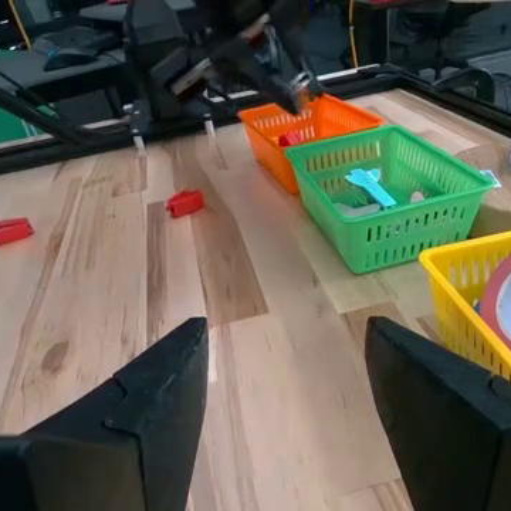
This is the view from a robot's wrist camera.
Q: Straight-line distance, gripper fingertips to the teal remover?
A: 29.4 centimeters
Q: Would a move to the left bring the gripper in line with the green basket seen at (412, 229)? Return a boolean.
A: false
Q: How far does the arm still need to advance before the fingertips are even with the green basket?
A: 21.3 centimeters
